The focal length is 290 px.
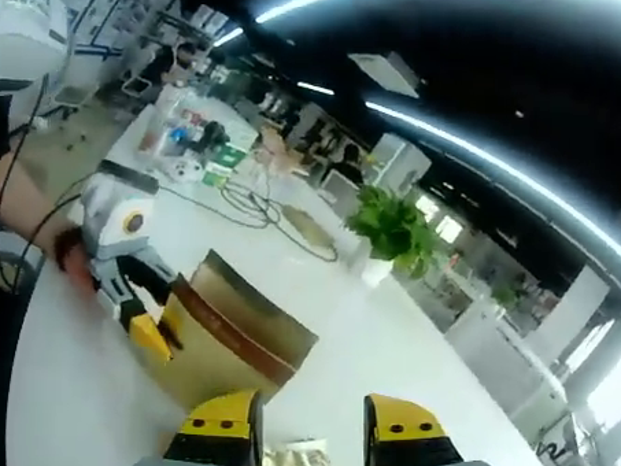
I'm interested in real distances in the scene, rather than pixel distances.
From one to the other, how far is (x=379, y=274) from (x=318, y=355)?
556 mm

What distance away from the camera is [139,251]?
11.60 inches

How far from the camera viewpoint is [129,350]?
269 millimetres

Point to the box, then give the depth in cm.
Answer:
(240, 330), 21.1 cm

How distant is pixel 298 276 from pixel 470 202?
5.487 meters

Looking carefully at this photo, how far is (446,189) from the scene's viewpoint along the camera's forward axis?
17.450 feet

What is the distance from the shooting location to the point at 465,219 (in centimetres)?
517.5

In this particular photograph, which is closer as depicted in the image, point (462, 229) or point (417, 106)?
point (417, 106)

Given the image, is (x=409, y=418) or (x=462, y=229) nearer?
(x=409, y=418)

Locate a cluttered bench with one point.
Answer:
[192,139]

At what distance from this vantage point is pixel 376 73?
3.954 metres

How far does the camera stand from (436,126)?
425.2 centimetres

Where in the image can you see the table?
(76, 426)

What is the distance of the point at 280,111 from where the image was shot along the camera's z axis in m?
5.763

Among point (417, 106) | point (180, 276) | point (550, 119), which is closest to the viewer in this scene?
point (180, 276)

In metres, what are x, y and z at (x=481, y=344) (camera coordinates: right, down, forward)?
(0.702, 0.447, 0.980)

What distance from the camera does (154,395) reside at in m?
0.242

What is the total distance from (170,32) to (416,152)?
535.1cm

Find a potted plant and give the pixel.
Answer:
[398, 228]

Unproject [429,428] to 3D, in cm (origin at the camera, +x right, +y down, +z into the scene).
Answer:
(3.7, 6.0, 6.9)

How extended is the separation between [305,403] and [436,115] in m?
4.818
